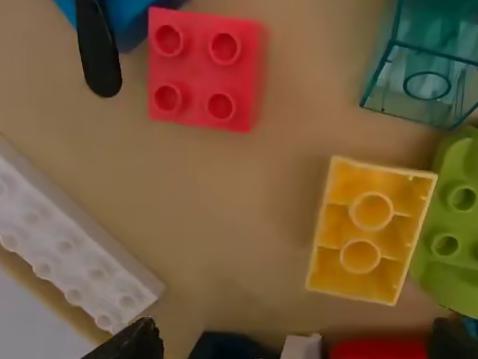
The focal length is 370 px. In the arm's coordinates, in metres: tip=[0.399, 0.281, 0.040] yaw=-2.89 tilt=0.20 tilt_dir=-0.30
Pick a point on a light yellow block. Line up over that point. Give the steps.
Light yellow block: at (374, 205)
Going straight down, the gripper lands at: (308, 270)
Offset right in the image ≈ 0.021 m
Offset up in the image ≈ 0.024 m
Image right, in the arm's axes = (cos(yaw), sin(yaw)) = (cos(-2.89), sin(-2.89)) = (-0.969, -0.249)
Image up, in the arm's axes = (-sin(yaw), cos(yaw)) = (0.249, -0.969)
Move = offset right · image right + offset up · image up = 0.021 · (-0.969, -0.249) + 0.024 · (0.249, -0.969) = (-0.014, -0.028) m
Goal = tip + move = (0.399, 0.281) + (-0.014, -0.028) = (0.385, 0.253) m
Distance to move = √((-0.014)² + (-0.028)²) = 0.031 m
Lined up already (within 0.02 m)? 0.031 ≥ 0.02, so no
